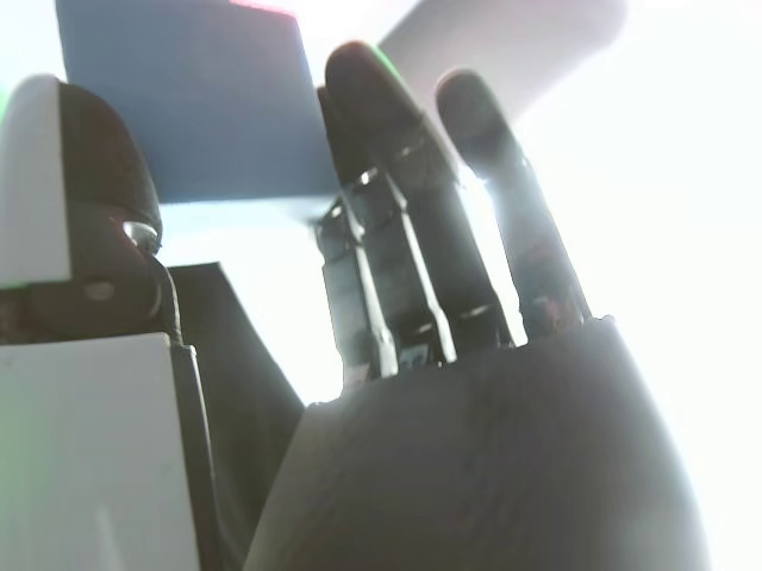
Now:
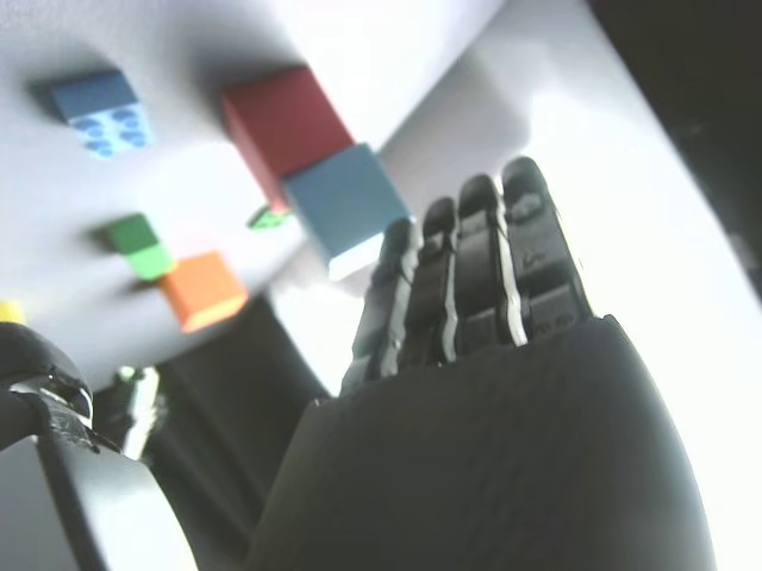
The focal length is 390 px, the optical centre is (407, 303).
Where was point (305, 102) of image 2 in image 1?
out of view
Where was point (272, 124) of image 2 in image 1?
out of view
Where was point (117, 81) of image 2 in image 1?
out of view
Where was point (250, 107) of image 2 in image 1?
out of view
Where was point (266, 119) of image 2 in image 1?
out of view
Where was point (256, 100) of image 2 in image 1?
out of view
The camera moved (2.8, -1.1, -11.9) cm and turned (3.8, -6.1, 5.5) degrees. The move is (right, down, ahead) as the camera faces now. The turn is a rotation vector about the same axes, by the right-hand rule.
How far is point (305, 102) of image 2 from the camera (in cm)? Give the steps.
Match in image 1: out of view, so can't triangulate
Depth by eye ~ 24.0 cm
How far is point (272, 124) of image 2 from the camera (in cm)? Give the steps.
Match in image 1: out of view, so can't triangulate
Depth by eye ~ 23.4 cm
